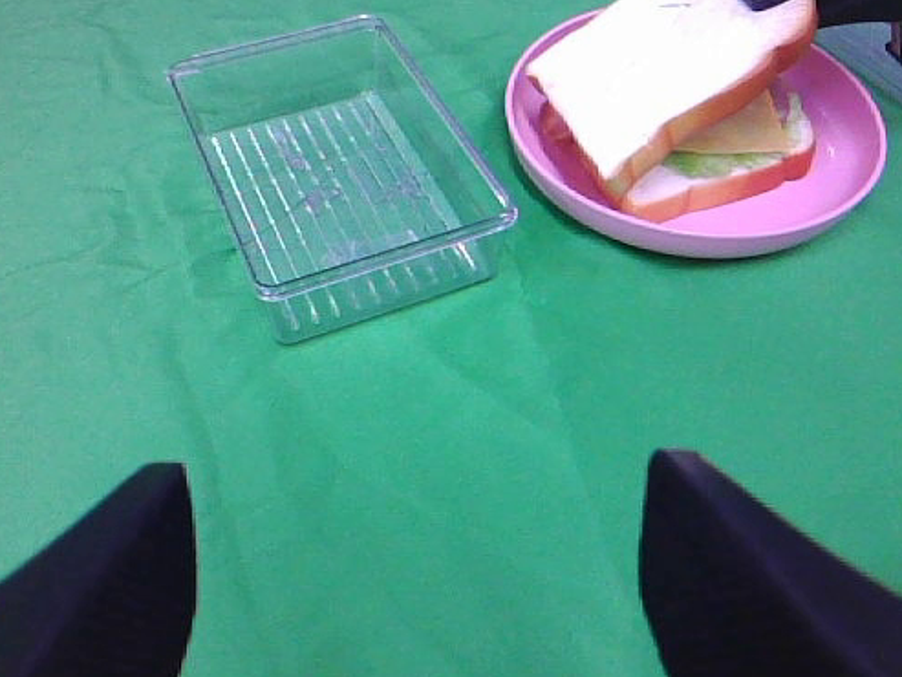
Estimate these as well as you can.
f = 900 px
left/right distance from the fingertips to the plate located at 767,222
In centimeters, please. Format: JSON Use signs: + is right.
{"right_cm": 19.9}

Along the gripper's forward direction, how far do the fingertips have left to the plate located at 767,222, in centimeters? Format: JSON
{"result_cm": 36.8}

